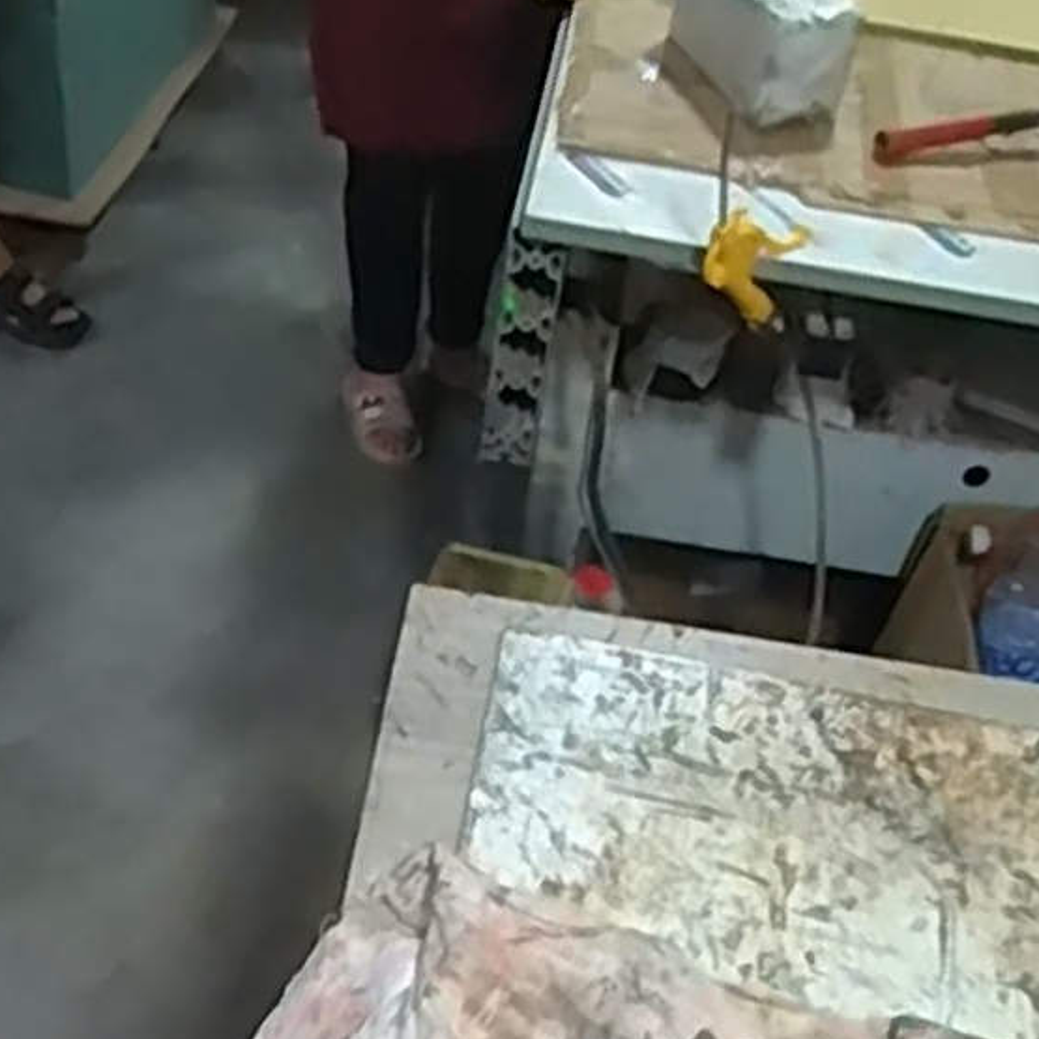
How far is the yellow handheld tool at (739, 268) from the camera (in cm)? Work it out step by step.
Edges: (796, 228), (755, 329)
Physical span parallel to the image plane: about 8.9 cm
Span in the image = sqrt((796 - 755)^2 + (329 - 228)^2) = 109 px
Focal length: about 1360 px
Depth = focal length * physical span / span in the image = 1360 * 8.9 / 109 = 111.0 cm
